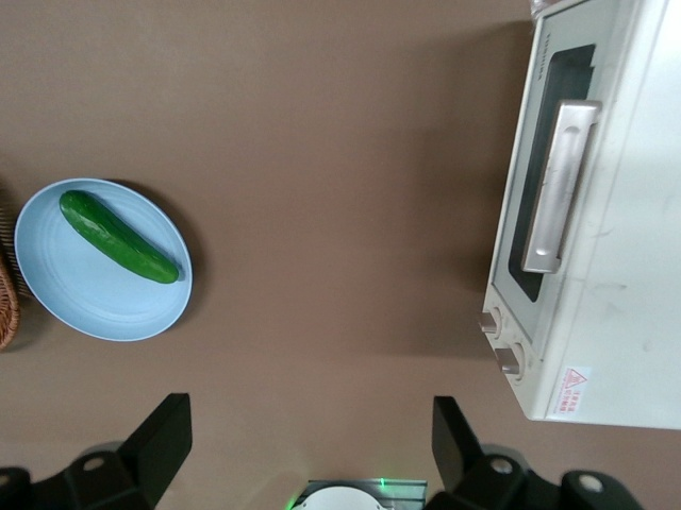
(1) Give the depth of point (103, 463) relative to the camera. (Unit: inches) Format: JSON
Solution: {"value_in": 3.7}
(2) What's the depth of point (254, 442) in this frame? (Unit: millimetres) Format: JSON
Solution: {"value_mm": 666}
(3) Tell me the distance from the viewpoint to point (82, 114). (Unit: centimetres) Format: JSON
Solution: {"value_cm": 47.9}
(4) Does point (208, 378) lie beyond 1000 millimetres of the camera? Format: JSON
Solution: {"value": false}
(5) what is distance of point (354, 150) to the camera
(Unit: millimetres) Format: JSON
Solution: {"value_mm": 489}
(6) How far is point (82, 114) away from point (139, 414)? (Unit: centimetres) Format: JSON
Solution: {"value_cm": 45.5}
